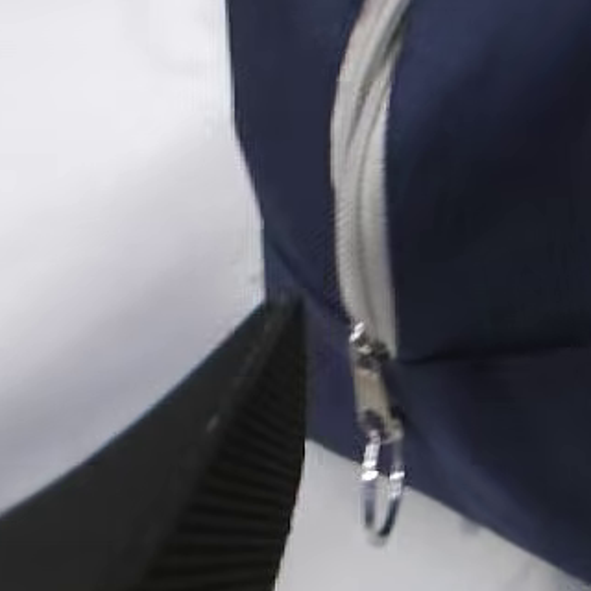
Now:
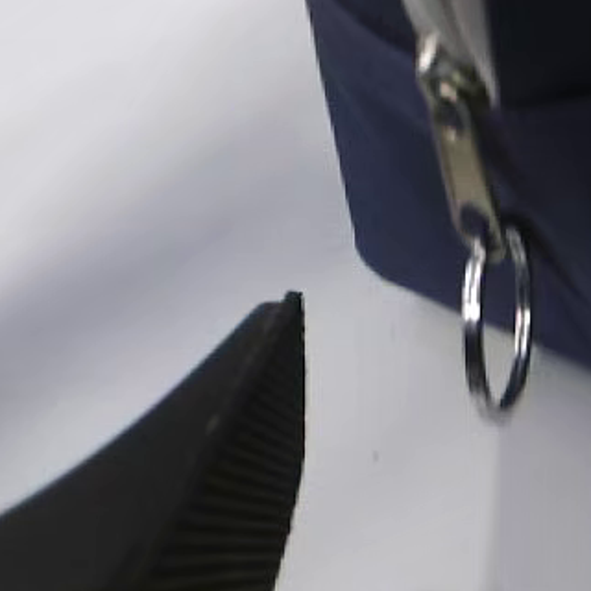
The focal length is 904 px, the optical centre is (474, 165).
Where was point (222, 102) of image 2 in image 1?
[139, 260]
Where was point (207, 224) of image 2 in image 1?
[129, 374]
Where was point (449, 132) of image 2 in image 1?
[364, 370]
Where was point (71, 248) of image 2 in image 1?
[3, 389]
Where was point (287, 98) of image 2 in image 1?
[198, 262]
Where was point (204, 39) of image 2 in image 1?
[120, 197]
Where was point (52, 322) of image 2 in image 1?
out of view
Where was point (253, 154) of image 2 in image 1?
[169, 312]
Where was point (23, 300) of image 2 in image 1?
out of view
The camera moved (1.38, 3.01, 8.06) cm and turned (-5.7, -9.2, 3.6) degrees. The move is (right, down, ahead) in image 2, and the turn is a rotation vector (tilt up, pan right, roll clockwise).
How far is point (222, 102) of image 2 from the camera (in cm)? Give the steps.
In image 1: (139, 260)
Lens distortion: small
Corrected for the turn = (139, 260) rotated by (5.7, 9.2, -3.6) degrees = (301, 183)
Disparity in y = 183 - 102 = 81 px
Pixels from centre = 183 - 165 = 18 px
Depth = (focal length * move down - pixels from centre * move ahead) / disparity = (904 * 3.01 - 18 * 8.06) / 81 = (2721.04 - 145.08) / 81 = 2575.96 / 81 = 31.8 cm
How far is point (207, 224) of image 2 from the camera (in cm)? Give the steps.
In image 1: (129, 374)
Lens distortion: small
Corrected for the turn = (129, 374) rotated by (5.7, 9.2, -3.6) degrees = (302, 289)
Disparity in x = 302 - 207 = 95 px
Pixels from centre = 302 - 474 = -172 px
Depth = (focal length * move right - pixels from centre * move ahead) / disparity = (904 * 1.38 - (-172) * 8.06) / 95 = (1247.52 - (-1386.32)) / 95 = 2633.84 / 95 = 27.7 cm
